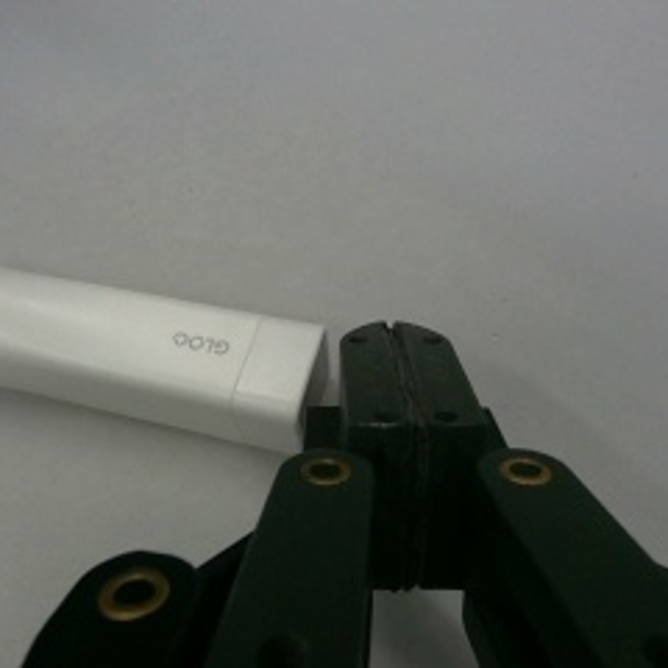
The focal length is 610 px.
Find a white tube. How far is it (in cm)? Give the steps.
Position in the image: (90, 349)
Endpoints: (76, 403), (98, 285)
Span in the image = √((98 − 76)² + (403 − 285)²) = 120 px
Physical span ≈ 2.3 cm
Depth = focal length × physical span ÷ span in the image = 610 × 2.3 ÷ 120 = 11.7 cm
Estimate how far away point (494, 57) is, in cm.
17.9
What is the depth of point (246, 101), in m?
0.177
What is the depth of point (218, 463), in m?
0.115
